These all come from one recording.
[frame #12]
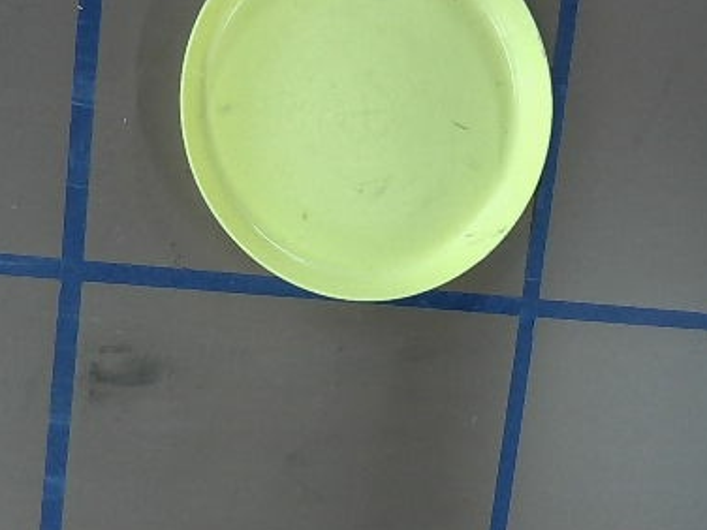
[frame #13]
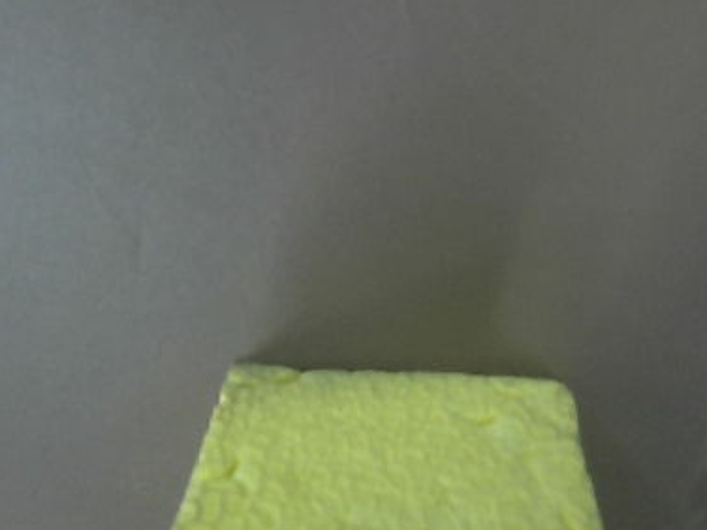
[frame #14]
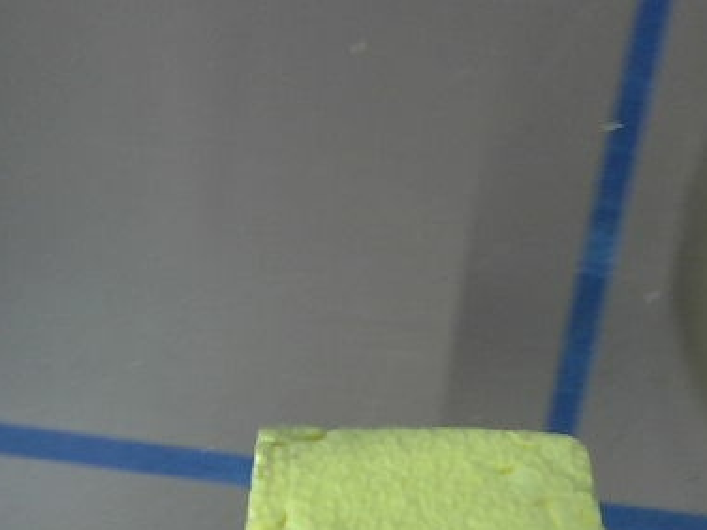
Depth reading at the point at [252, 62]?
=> From the lens, the point at [252, 62] is about 10.1 inches away.
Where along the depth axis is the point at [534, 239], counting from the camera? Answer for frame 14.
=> From the lens, the point at [534, 239] is about 10.6 inches away.
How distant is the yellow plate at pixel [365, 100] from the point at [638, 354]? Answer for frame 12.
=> The distance from the point at [638, 354] to the yellow plate at pixel [365, 100] is 8.4 inches.
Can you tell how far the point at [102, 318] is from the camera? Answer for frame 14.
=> The point at [102, 318] is at a depth of 10.4 inches.
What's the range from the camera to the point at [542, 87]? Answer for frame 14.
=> The camera is separated from the point at [542, 87] by 10.4 inches.
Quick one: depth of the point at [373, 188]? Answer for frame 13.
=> From where the picture was taken, the point at [373, 188] is about 5.5 inches away.
